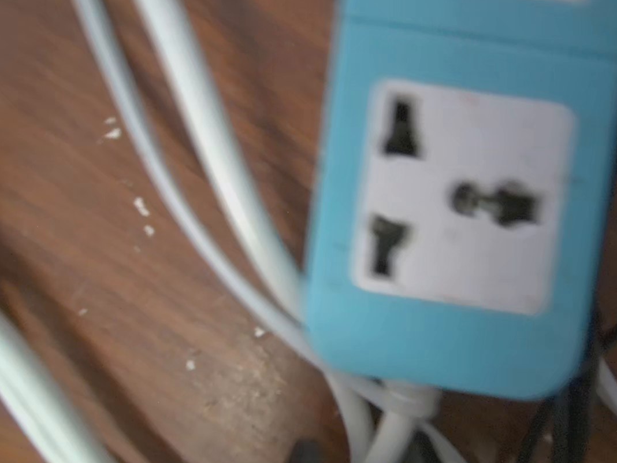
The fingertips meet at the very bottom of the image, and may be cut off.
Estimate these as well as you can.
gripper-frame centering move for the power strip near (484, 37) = right: 20mm, up: 86mm
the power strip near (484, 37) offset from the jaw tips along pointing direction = 14mm
